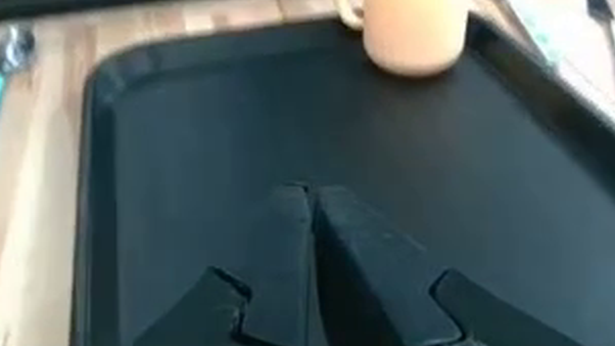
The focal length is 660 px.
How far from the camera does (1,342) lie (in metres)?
0.344

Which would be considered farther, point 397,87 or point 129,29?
point 129,29

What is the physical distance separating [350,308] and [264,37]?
1.721ft

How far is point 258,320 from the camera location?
6.5 centimetres

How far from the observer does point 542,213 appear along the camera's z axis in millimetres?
415

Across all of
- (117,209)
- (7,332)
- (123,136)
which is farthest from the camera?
(123,136)

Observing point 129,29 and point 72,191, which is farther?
point 129,29

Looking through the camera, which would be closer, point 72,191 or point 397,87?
point 72,191

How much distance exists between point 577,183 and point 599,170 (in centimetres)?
2.2

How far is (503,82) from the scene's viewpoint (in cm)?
53.8

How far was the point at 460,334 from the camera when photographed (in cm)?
6.3

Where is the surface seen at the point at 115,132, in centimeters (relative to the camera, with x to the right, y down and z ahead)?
(-14.6, -3.1, 49.5)

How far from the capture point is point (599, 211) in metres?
0.416

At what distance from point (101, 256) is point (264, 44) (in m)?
0.274

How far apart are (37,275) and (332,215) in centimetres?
33.5

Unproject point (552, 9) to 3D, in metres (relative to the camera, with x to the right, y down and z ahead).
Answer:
(0.239, -0.161, 0.655)

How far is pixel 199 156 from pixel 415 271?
402mm

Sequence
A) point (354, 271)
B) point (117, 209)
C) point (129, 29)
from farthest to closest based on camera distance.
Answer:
point (129, 29) > point (117, 209) > point (354, 271)

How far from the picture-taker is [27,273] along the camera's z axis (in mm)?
384

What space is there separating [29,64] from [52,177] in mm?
186

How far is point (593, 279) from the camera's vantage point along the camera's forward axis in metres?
0.373

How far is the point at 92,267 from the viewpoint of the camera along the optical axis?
0.368 meters

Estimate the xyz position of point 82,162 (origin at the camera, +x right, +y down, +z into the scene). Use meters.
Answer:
(-0.151, -0.007, 0.436)
